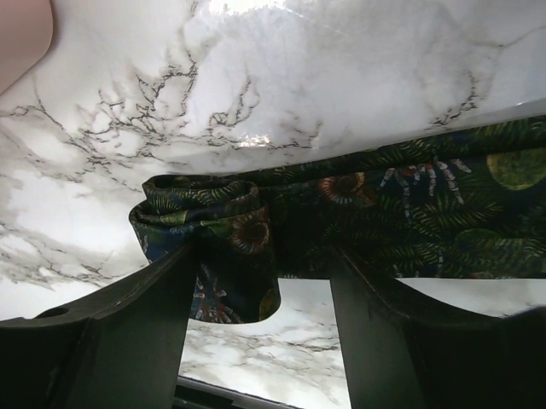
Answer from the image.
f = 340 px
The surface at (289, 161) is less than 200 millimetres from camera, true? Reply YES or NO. YES.
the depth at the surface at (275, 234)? 152 millimetres.
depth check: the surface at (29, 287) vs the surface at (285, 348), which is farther The surface at (29, 287).
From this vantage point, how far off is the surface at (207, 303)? 149 millimetres.
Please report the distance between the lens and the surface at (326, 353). 195 millimetres.
